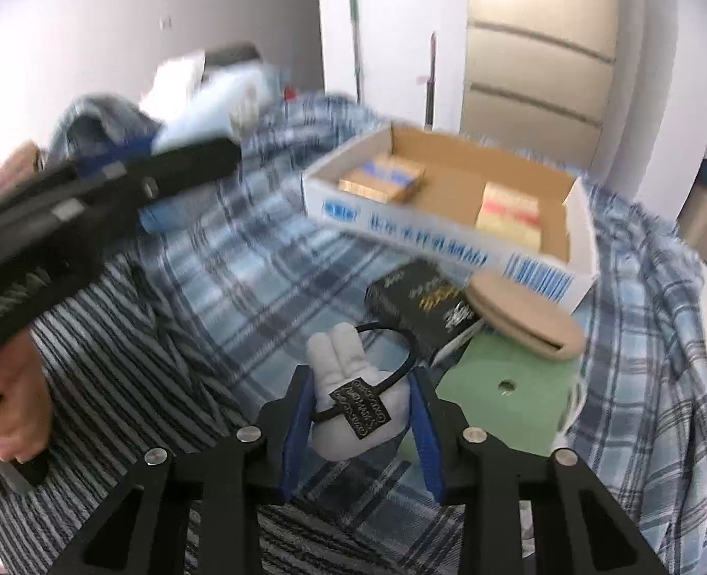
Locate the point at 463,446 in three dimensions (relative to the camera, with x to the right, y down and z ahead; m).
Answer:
(0.027, 0.040, 0.069)

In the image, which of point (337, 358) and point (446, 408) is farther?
point (337, 358)

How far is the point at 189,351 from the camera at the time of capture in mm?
166

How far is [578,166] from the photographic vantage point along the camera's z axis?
865 millimetres

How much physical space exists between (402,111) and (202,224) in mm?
1648

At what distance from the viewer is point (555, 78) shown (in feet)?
2.33

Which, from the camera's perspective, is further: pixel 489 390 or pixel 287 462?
pixel 489 390

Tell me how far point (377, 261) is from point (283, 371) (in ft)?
0.36

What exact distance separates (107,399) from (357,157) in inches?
12.06

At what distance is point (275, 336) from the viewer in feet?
0.64

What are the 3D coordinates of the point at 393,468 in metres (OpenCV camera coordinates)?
(0.020, 0.089, 0.137)

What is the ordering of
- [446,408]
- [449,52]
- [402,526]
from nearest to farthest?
[446,408]
[402,526]
[449,52]

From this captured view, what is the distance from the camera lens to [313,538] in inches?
3.58

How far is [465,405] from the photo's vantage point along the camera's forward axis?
145 millimetres

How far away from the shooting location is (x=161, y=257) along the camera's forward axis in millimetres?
247

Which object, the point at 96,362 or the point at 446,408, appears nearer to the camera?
the point at 446,408

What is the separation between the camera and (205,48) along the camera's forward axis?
1870 mm

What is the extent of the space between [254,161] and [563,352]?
37.2cm

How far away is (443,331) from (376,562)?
0.12 metres

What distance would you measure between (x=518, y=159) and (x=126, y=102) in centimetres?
44.1

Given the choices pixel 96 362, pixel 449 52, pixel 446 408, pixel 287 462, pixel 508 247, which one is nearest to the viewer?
pixel 287 462

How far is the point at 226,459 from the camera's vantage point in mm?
63

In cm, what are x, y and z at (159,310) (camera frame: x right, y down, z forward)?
(-13.1, 1.5, 18.4)
